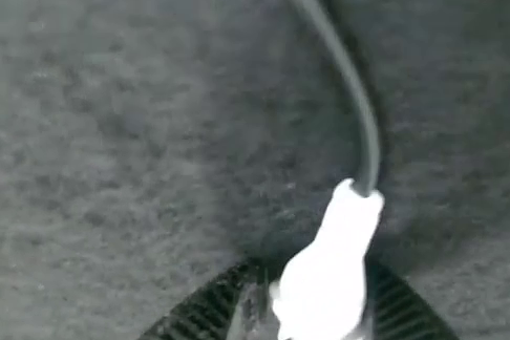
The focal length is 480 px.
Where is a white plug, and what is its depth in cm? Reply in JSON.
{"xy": [318, 296], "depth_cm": 10.4}
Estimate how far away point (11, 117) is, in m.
0.078
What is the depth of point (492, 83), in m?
0.077
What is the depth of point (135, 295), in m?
0.119
